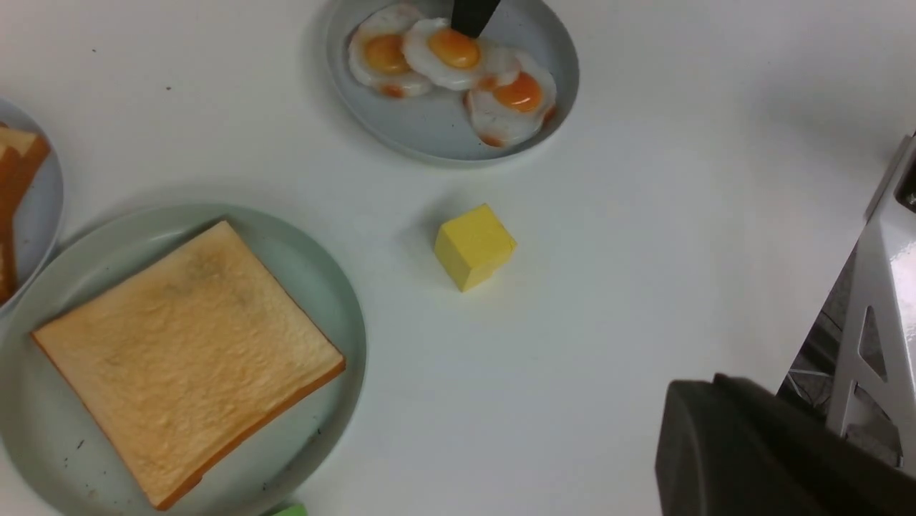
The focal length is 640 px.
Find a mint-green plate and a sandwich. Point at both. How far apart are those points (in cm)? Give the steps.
Mint-green plate: at (68, 463), depth ≈ 32.4 cm
Sandwich: at (192, 352), depth ≈ 34.3 cm
Gap across the image ≈ 7.6 cm
Depth gap = 34.3 − 32.4 = 1.9 cm
Total distance = √(gap across the image² + depth gap²) = √(7.6² + 1.9²) = 7.8 cm
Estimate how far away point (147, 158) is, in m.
0.412
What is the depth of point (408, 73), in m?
0.465
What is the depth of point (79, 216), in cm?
38.7
